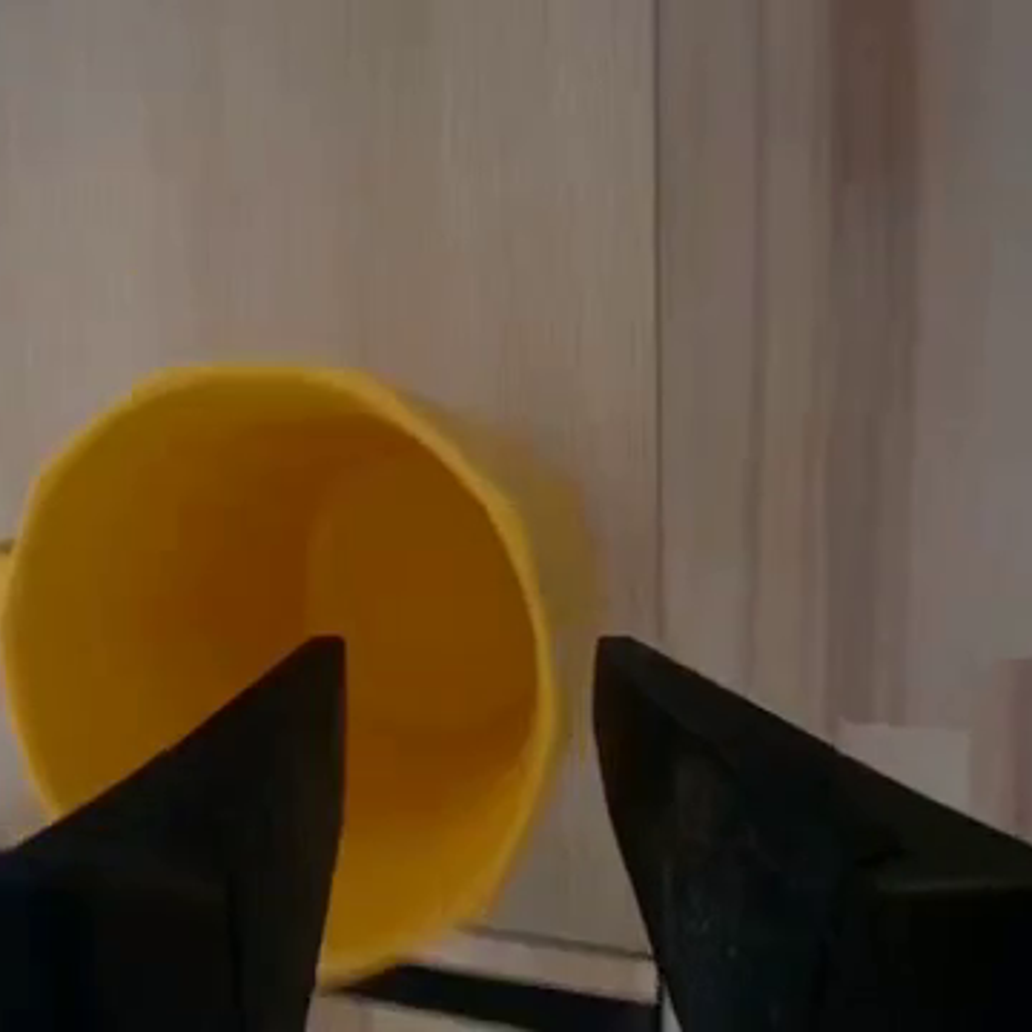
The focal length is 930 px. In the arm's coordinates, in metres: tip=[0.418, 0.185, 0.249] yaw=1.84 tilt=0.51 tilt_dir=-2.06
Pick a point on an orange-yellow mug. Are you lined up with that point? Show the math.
Orange-yellow mug: at (359, 554)
Where the gripper would land: (629, 608)
Offset right in the picture ≈ -0.061 m
Offset up in the picture ≈ 0.012 m
Picture right, in the arm's axes = (cos(yaw), sin(yaw)) = (cos(1.84), sin(1.84)) = (-0.266, 0.964)
Picture up, in the arm's axes = (-sin(yaw), cos(yaw)) = (-0.964, -0.266)
Move = offset right × picture right + offset up × picture up = -0.061 × (-0.266, 0.964) + 0.012 × (-0.964, -0.266) = (0.005, -0.062) m
Target = tip + move = (0.418, 0.185) + (0.005, -0.062) = (0.423, 0.123) m
Distance to move = √(0.005² + (-0.062)²) = 0.062 m
Lined up (within 0.02 m)? 0.062 ≥ 0.02, so no
